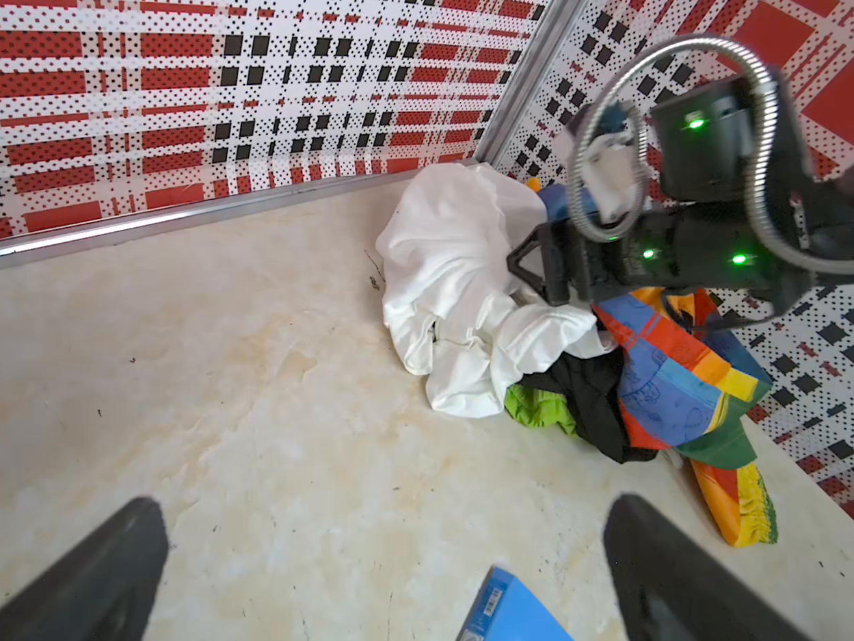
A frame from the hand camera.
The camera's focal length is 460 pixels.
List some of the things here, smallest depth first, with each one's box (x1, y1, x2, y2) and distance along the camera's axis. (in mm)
- multicolored cloth: [595, 289, 777, 547], 381 mm
- white cloth: [376, 163, 615, 417], 444 mm
- black cloth: [519, 348, 657, 464], 447 mm
- lime green cloth: [505, 384, 576, 434], 486 mm

